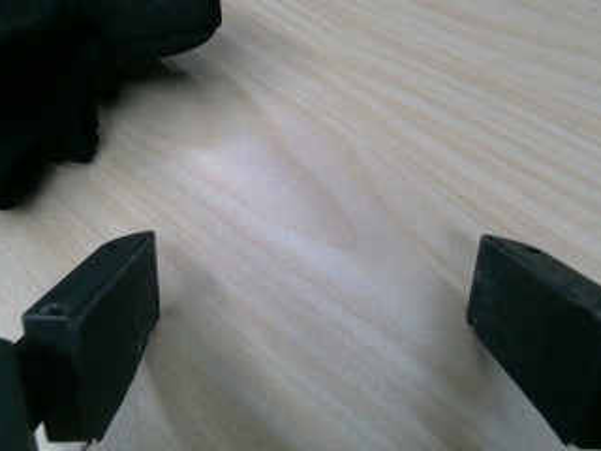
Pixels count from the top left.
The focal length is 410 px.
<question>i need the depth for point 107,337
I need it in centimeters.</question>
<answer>approximately 6.5 cm</answer>
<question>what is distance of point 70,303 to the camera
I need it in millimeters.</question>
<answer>approximately 59 mm</answer>
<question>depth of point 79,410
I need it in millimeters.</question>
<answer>approximately 59 mm</answer>
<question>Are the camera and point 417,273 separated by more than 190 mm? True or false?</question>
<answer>false</answer>
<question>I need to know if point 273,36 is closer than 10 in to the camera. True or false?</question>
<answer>true</answer>
